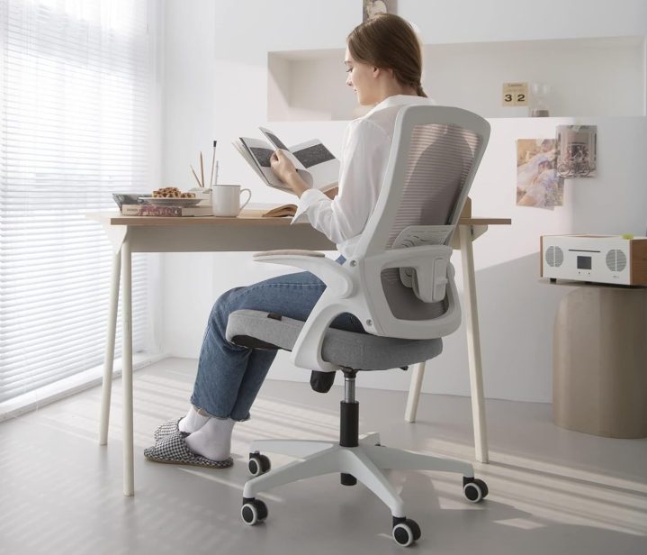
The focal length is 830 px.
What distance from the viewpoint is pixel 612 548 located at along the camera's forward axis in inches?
79.1

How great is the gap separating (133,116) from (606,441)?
8.67 ft

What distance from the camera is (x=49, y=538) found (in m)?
2.00

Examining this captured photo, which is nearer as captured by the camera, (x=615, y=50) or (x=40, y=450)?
(x=40, y=450)

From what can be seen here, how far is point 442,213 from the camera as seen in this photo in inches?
80.5

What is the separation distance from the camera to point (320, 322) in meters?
1.96

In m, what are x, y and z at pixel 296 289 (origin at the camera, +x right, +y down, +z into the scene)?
(-0.07, 0.03, 2.09)

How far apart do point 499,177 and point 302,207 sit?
5.70ft

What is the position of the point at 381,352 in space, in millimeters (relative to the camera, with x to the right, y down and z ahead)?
(137, 179, 1980)

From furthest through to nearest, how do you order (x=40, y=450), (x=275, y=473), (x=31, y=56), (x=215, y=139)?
(x=215, y=139) → (x=31, y=56) → (x=40, y=450) → (x=275, y=473)

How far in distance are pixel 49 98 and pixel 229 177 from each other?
2.87 feet

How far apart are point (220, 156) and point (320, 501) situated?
6.77 ft

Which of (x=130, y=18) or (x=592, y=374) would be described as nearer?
(x=592, y=374)

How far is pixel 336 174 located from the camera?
2383 millimetres

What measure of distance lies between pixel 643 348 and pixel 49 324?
2.37m

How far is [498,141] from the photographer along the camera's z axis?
350 centimetres

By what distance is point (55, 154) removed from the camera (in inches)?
137

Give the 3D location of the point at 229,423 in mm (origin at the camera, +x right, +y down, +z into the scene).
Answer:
(-285, 445, 2523)

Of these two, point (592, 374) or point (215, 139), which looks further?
point (215, 139)

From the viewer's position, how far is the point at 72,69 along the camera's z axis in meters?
3.57

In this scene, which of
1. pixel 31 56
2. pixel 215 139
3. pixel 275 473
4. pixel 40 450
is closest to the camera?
pixel 275 473

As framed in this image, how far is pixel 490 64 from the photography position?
379 centimetres

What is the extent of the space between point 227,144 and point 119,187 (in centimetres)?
59
